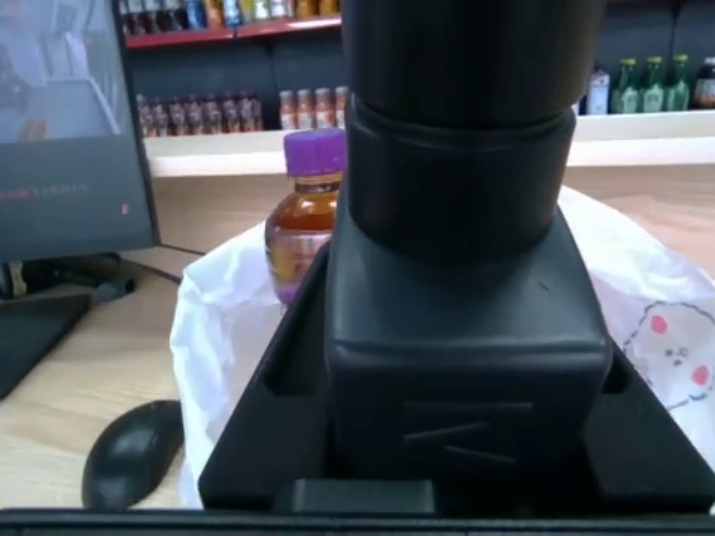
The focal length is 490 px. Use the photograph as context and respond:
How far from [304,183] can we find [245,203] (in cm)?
37.3

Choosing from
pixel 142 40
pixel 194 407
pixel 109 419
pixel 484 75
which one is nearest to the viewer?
pixel 484 75

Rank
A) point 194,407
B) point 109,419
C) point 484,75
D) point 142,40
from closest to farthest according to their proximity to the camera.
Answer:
point 484,75
point 194,407
point 109,419
point 142,40

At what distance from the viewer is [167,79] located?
2.079 metres

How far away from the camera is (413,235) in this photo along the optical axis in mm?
75

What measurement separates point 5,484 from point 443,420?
0.434 meters

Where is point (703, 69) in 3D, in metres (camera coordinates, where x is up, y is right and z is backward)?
(0.649, 1.128, -1.531)

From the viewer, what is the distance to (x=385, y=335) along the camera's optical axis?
67 millimetres

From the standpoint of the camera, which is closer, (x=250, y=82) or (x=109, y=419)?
(x=109, y=419)

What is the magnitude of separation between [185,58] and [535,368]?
2.256 m

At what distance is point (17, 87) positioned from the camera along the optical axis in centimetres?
46.4

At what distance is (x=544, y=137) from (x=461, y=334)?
30mm

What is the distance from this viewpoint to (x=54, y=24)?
1.493 ft

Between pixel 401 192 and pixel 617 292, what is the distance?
0.297 metres

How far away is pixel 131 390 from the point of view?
466 millimetres

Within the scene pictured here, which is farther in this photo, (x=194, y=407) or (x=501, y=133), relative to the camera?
(x=194, y=407)

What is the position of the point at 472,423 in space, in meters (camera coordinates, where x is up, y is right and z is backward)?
(-0.022, 0.016, -0.069)

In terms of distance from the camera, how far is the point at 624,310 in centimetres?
32.2

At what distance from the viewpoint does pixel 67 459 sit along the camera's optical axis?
39.7cm

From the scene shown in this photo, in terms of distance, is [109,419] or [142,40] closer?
[109,419]

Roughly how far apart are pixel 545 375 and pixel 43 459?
0.449 metres

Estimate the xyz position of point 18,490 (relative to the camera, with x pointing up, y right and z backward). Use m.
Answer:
(-0.160, -0.241, -0.374)

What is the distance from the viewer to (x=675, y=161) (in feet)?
1.186
